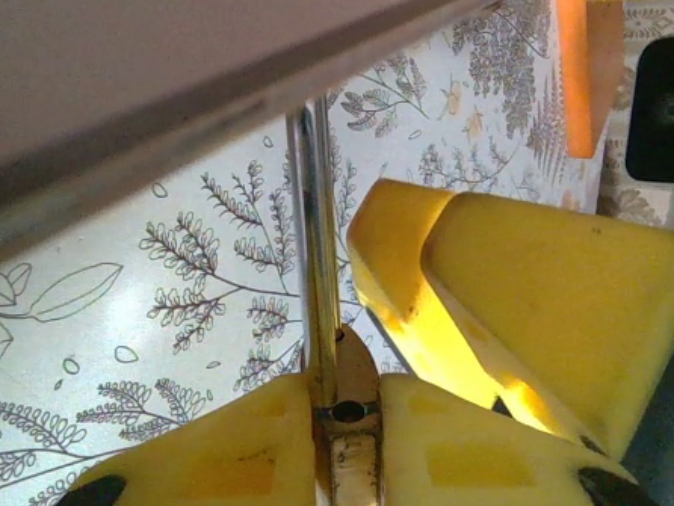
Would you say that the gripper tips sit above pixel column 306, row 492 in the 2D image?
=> yes
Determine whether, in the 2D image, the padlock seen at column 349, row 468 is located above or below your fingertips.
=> below
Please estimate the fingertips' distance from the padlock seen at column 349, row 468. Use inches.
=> 0.4
